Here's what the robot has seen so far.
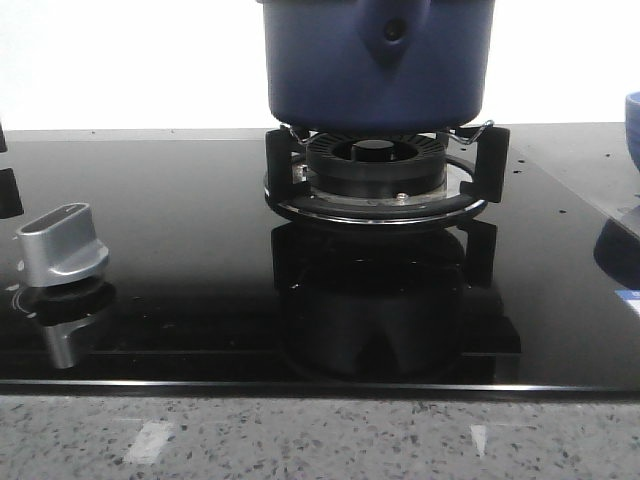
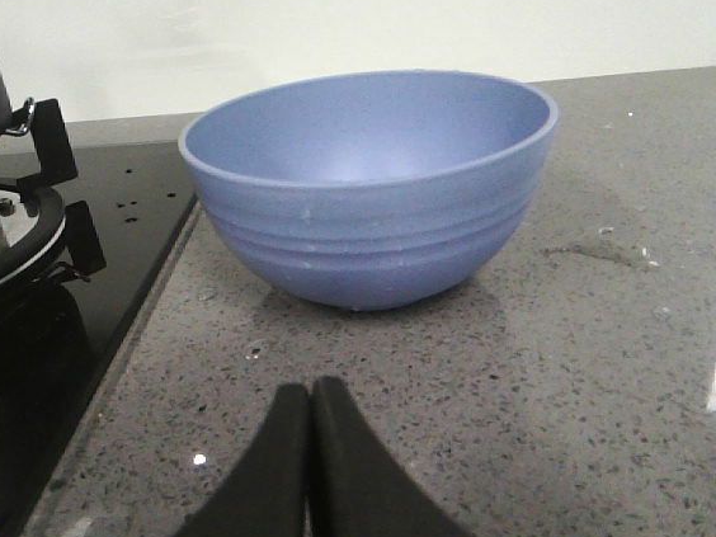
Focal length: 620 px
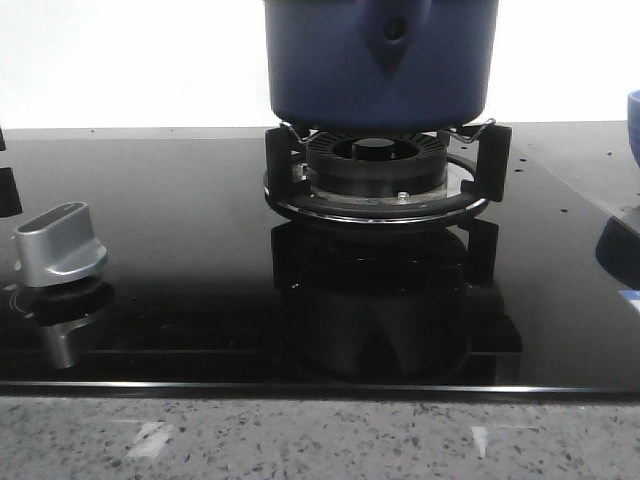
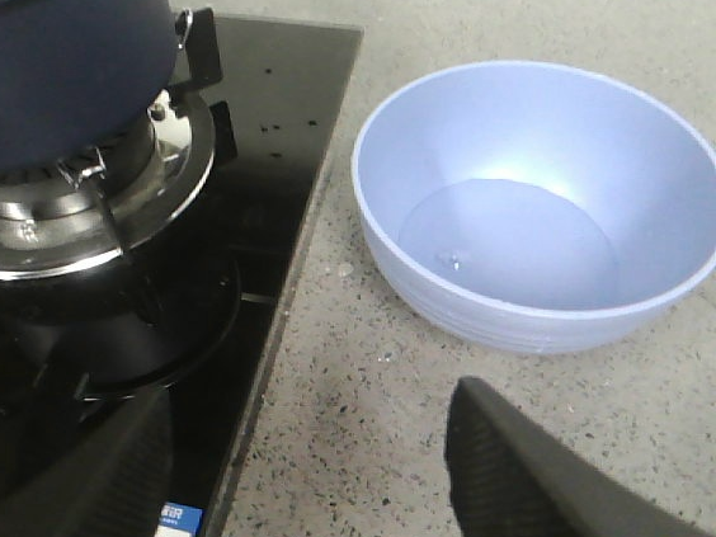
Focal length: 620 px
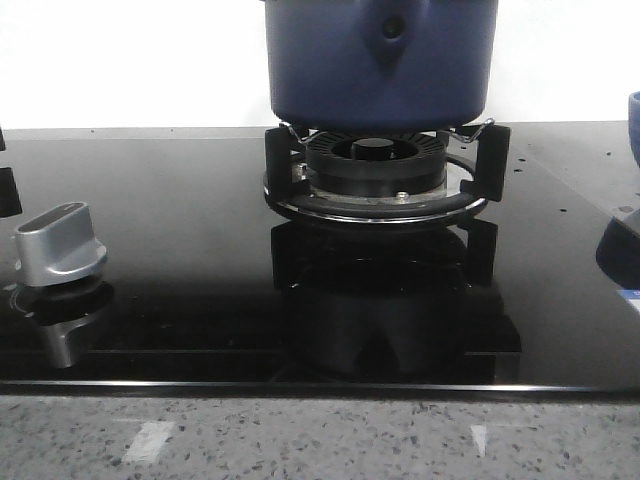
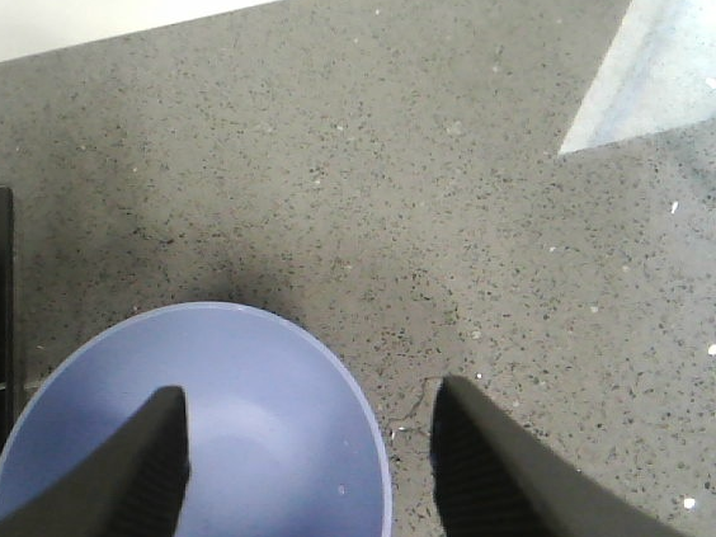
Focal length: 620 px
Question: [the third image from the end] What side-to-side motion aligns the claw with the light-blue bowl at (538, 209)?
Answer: right 119 mm

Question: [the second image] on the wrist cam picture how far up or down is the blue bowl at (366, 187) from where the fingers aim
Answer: up 24 mm

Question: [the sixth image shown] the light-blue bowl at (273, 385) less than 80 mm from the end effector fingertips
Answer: no

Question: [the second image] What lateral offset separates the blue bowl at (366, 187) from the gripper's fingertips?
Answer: right 16 mm

